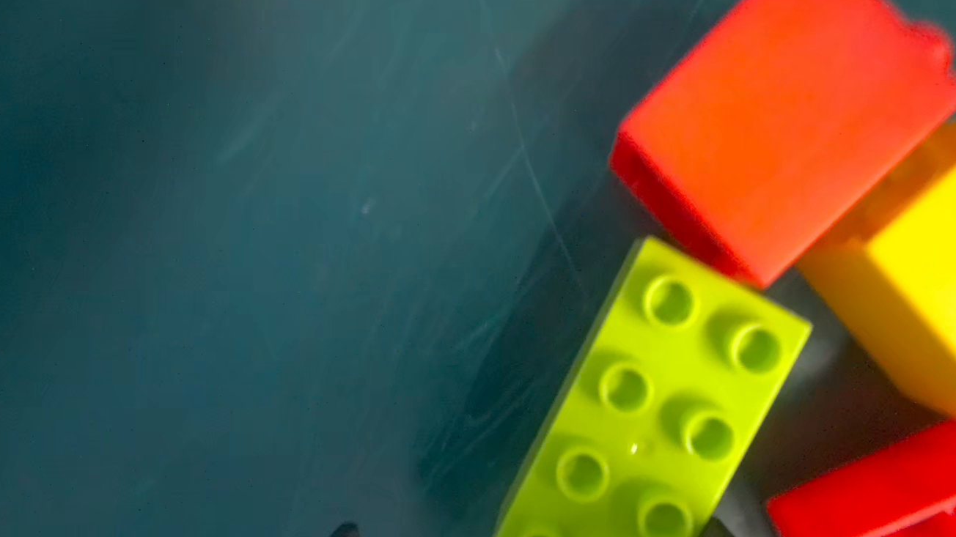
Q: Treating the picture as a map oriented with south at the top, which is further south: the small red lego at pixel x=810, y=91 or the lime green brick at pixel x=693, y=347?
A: the small red lego
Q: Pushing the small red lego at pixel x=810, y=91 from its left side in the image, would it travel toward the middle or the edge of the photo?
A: the edge
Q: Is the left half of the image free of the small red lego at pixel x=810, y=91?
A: yes
